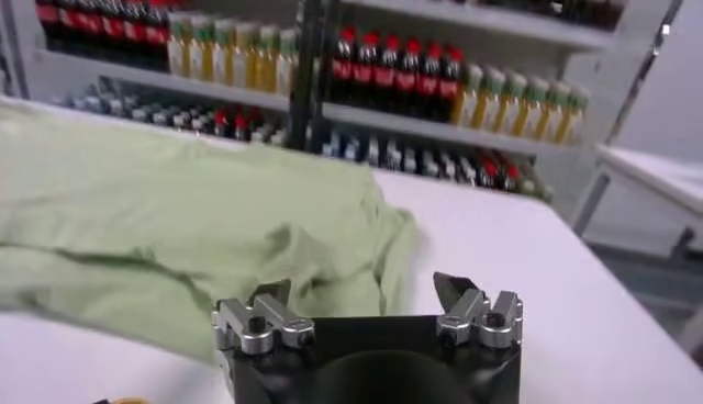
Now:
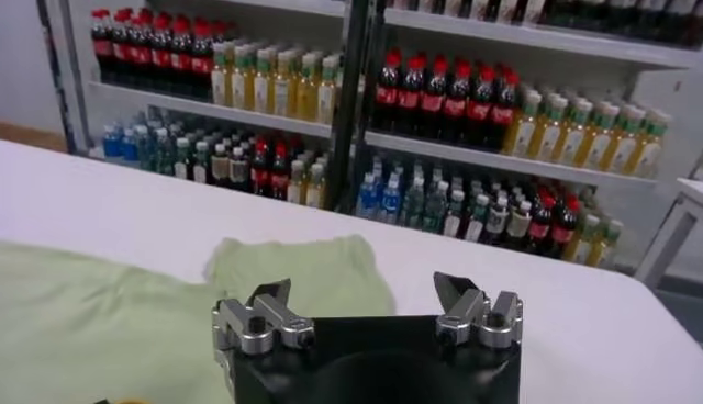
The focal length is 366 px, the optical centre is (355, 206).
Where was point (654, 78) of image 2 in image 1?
[580, 60]
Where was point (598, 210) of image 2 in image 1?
[533, 177]
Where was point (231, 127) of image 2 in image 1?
[188, 102]
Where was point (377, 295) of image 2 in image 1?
[327, 208]
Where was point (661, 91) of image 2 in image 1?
[585, 72]
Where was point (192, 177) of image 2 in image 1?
hidden
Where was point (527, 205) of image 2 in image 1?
[472, 174]
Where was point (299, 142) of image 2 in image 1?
[258, 115]
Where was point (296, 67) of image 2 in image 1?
[254, 40]
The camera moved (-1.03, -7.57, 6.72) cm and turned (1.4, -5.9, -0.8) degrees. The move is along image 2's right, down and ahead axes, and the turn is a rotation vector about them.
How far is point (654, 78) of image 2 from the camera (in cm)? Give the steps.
Match in image 1: (580, 60)
Lens distortion: small
Corrected for the turn = (580, 60) rotated by (-1.4, 5.9, 0.8) degrees = (635, 64)
Shift in x = 635 - 654 = -19 px
Pixels from centre = 635 - 355 = 280 px
Depth = (focal length × move right - pixels from centre × move ahead) / shift = (366 × (-1.03) - 280 × 6.72) / (-19) = (-376.98 - 1881.6) / (-19) = -2258.58 / (-19) = 118.9 cm
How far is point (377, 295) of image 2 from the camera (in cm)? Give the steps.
Match in image 1: (327, 208)
Lens distortion: small
Corrected for the turn = (327, 208) rotated by (-1.4, 5.9, 0.8) degrees = (365, 217)
Shift in y = 217 - 295 = -78 px
Pixels from centre = 217 - 206 = 11 px
Depth = (focal length × move down - pixels from centre × move ahead) / shift = (366 × (-7.57) - 11 × 6.72) / (-78) = (-2770.62 - 73.92) / (-78) = -2844.54 / (-78) = 36.5 cm
